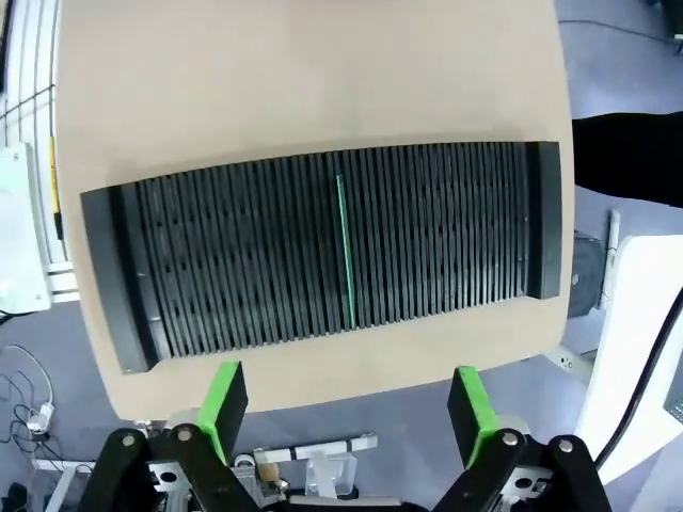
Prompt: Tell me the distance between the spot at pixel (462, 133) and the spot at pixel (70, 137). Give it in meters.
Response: Roughly 0.412 meters

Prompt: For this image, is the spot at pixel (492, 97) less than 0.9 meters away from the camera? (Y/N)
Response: Y

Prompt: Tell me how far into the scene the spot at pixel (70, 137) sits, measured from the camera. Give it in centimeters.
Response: Roughly 30.3 centimeters

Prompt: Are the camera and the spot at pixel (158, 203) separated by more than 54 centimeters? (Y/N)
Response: N

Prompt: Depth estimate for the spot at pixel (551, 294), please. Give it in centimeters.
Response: Roughly 39.7 centimeters

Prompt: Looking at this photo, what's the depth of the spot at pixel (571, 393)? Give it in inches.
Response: Roughly 68.0 inches

